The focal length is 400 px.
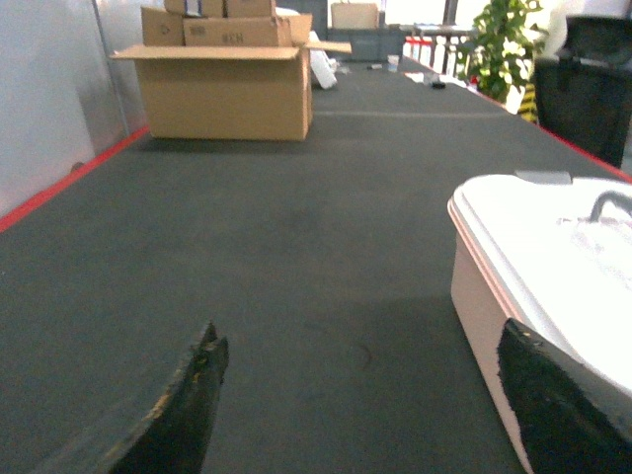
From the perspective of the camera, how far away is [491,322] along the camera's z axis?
0.37 metres

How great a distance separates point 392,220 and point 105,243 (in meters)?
0.50

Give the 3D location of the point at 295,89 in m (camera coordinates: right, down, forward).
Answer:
(-0.080, -0.425, 1.075)

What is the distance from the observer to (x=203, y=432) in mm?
87

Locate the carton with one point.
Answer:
(222, 83)

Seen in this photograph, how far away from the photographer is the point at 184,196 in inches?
32.59

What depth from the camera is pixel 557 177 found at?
0.46 metres

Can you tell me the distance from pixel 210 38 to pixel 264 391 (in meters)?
0.98

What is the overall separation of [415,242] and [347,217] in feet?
0.47

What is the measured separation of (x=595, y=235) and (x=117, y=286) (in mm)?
579

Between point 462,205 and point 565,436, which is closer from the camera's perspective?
point 565,436

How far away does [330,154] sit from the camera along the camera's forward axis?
1060 mm

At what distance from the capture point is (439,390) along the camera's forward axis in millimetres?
409

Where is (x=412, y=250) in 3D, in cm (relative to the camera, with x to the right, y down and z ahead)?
(14.0, 0.6, 64.5)

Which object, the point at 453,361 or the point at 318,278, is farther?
the point at 318,278

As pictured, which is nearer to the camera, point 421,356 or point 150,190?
point 421,356

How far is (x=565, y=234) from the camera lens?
1.183 feet

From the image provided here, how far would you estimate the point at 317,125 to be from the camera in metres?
1.30
